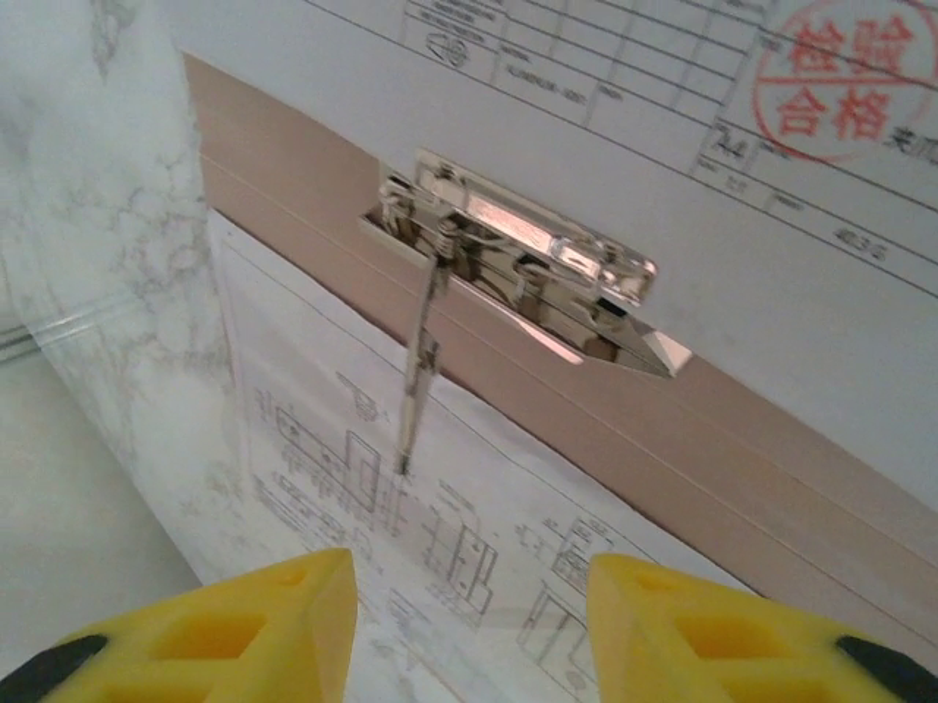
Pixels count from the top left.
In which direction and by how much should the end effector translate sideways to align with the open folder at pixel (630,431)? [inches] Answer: right by 1.6 in
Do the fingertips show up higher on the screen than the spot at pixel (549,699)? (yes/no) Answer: yes
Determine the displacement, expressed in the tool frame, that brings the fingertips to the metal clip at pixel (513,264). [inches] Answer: right by 0.4 in, then up by 1.2 in, then forward by 3.1 in
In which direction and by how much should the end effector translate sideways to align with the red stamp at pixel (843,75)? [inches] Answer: right by 2.3 in
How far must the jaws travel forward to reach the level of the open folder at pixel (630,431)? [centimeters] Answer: around 6.1 cm
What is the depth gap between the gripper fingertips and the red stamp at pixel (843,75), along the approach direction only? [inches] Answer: around 1.3 in
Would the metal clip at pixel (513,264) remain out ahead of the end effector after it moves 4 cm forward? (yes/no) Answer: yes
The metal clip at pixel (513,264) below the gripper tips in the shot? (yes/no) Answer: no
